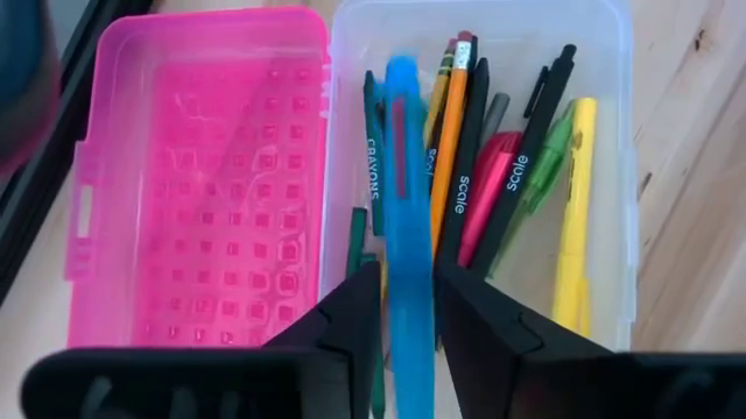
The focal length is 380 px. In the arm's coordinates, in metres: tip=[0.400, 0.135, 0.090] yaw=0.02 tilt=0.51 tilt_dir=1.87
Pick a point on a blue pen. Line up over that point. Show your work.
Blue pen: at (406, 221)
Spot straight below the gripper: (410, 278)
Offset right in the image ≈ -0.001 m
Offset up in the image ≈ 0.017 m
Image right, in the arm's axes = (cos(yaw), sin(yaw)) = (cos(0.02), sin(0.02)) = (1.000, 0.020)
Image up, in the arm's axes = (-sin(yaw), cos(yaw)) = (-0.020, 1.000)
Move = offset right * image right + offset up * image up = -0.001 * (1.000, 0.020) + 0.017 * (-0.020, 1.000) = (-0.001, 0.017) m
Target = tip + move = (0.400, 0.135) + (-0.001, 0.017) = (0.399, 0.152) m
Distance to move = sqrt((-0.001)^2 + 0.017^2) = 0.017 m
Lined up before moving (within 0.02 m)? 0.017 < 0.02, so yes
